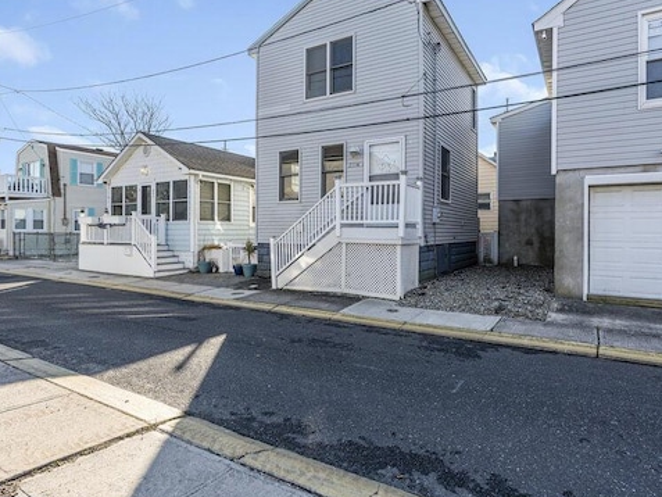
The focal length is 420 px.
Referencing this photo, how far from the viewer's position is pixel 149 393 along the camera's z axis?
15.1 feet

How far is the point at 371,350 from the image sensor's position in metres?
6.21

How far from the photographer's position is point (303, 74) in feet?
42.2

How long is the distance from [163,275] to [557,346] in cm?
1263

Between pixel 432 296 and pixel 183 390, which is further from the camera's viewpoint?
pixel 432 296

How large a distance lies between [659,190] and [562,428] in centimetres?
736

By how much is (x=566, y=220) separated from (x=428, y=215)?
348cm

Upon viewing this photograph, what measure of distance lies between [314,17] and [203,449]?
12.6 metres

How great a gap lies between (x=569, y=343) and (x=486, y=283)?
505 cm

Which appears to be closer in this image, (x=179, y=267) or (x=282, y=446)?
(x=282, y=446)

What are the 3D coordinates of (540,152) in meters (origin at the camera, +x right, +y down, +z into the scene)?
(7.87, -3.62, 15.48)

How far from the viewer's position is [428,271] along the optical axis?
463 inches

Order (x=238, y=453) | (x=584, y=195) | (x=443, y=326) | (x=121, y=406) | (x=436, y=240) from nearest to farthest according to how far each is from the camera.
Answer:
(x=238, y=453)
(x=121, y=406)
(x=443, y=326)
(x=584, y=195)
(x=436, y=240)

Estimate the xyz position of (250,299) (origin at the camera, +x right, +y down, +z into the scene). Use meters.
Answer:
(-1.93, 1.21, 10.36)

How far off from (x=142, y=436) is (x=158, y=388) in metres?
1.29

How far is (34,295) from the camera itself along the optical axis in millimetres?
11182

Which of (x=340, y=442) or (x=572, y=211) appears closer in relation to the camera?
(x=340, y=442)

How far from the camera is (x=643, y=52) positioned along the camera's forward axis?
8.48m

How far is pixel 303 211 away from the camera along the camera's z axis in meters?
12.7

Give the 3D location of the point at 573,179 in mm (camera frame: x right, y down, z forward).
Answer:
(5473, -1550, 9290)

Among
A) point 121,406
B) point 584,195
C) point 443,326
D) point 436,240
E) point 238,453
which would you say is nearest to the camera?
point 238,453

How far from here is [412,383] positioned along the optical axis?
191 inches

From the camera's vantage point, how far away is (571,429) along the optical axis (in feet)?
12.2
